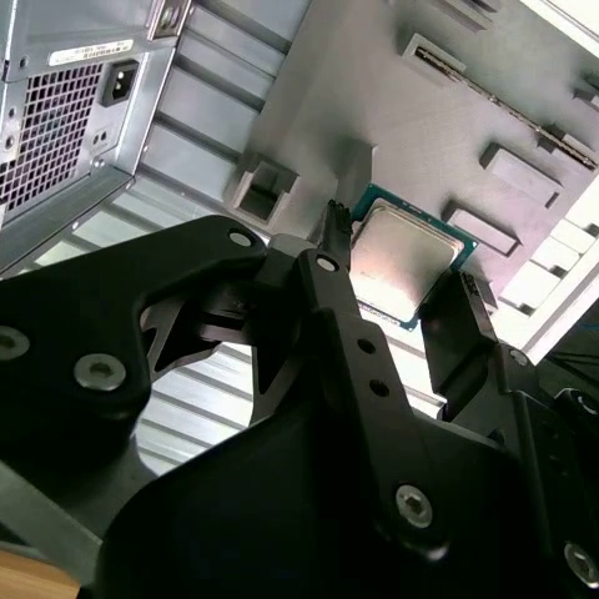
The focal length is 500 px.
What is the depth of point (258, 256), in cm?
10.7
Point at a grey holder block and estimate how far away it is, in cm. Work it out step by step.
Position in the image: (499, 161)
Opposite edges: (484, 152), (556, 197)
Apparent size = sqrt((556 - 484)^2 + (197 - 152)^2) = 85 px
Actual size ≈ 6.0 cm
Distance = focal length * actual size / apparent size = 500 * 6.0 / 85 = 35.3 cm
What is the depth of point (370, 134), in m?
0.326
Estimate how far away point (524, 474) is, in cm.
8.1
